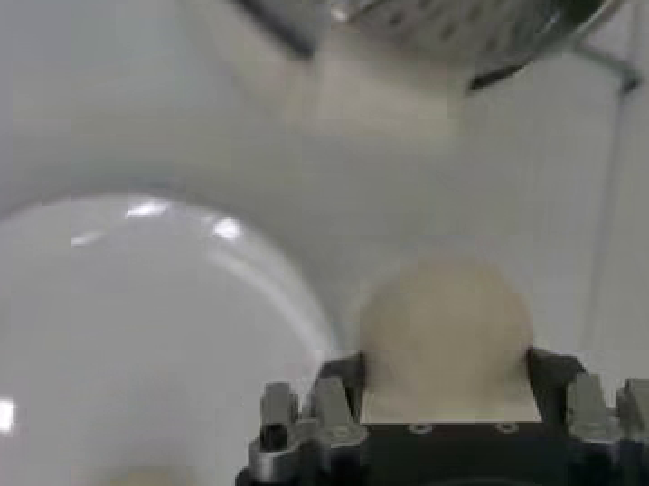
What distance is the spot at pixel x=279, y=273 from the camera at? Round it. The distance from the camera to the spot at pixel x=279, y=273 is 0.47 m.
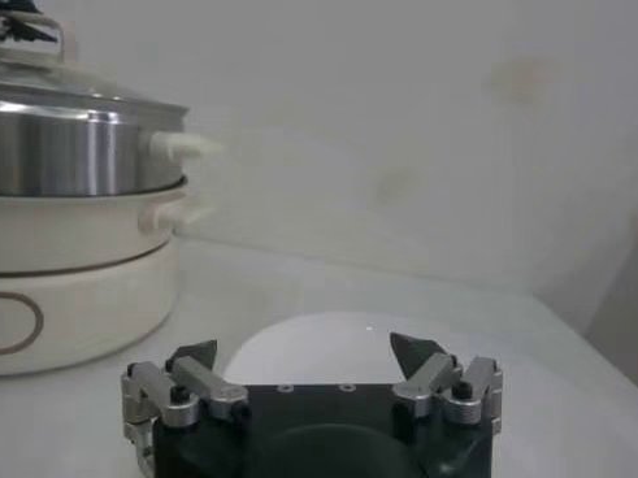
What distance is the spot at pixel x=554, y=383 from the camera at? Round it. The distance from the camera to the spot at pixel x=554, y=383 is 0.42 m.
